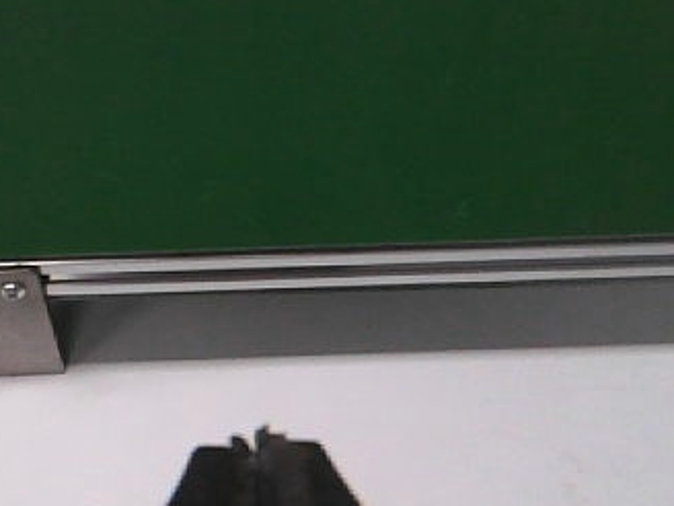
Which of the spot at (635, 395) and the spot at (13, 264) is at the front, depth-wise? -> That's the spot at (13, 264).
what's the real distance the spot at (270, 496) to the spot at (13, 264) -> Best guess: 21.0 cm.
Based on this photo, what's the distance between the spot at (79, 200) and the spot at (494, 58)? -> Straight line: 15.2 cm.
